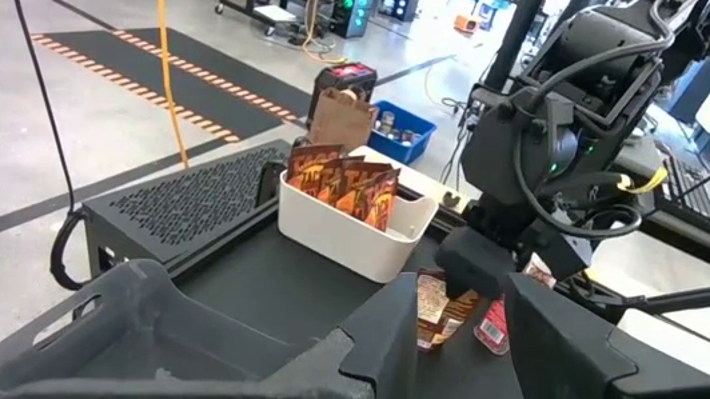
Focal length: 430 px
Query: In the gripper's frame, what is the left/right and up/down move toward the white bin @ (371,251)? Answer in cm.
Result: 7.0 centimetres left, then 16.2 centimetres down.
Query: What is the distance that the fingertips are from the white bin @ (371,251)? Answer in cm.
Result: Approximately 43.8 centimetres.
